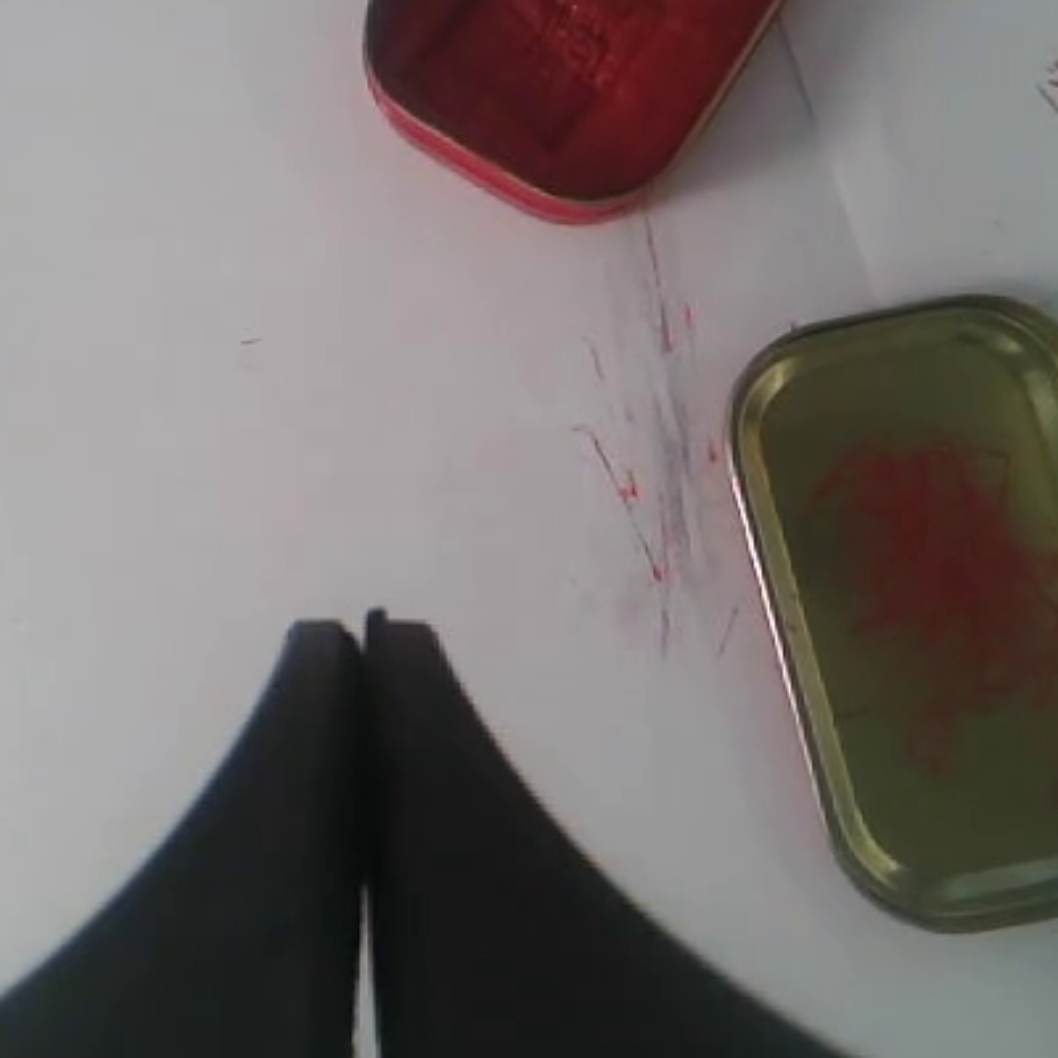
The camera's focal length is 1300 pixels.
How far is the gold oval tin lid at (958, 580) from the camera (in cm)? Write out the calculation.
Physical span ≈ 13.5 cm
Endpoints: (885, 314), (1051, 913)
Span in pixels = √((1051 − 885)² + (913 − 314)²) = 622 px
Distance from the camera = focal length × physical span / span in pixels = 1300 × 13.5 / 622 = 28.2 cm
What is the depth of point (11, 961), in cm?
29.4
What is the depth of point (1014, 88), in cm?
31.8
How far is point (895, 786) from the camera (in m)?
0.291
